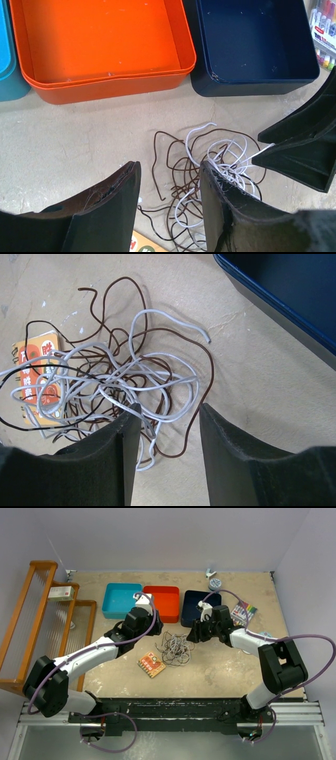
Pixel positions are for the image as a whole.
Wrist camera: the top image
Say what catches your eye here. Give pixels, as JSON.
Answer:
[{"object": "cables", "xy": [222, 168]}]

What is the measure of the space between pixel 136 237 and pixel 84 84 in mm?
180

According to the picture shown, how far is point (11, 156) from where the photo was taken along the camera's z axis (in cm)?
25.2

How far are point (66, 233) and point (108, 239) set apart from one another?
3.4 centimetres

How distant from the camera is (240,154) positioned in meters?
0.32

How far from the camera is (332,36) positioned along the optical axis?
0.41 meters

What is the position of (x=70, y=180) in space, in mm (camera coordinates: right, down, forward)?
(-110, 62, 262)

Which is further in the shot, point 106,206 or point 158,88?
point 158,88

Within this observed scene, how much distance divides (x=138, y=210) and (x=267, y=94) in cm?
26.0

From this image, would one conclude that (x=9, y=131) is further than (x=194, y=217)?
No

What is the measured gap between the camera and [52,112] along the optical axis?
271 mm

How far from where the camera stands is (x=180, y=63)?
0.32 metres

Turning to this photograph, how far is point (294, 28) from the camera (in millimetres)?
352

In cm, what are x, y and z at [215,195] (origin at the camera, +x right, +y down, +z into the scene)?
(1.9, 2.7, 8.7)

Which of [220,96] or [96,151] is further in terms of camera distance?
[220,96]

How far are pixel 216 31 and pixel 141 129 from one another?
0.20 metres

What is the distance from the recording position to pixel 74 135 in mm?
272

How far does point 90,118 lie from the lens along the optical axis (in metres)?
0.28
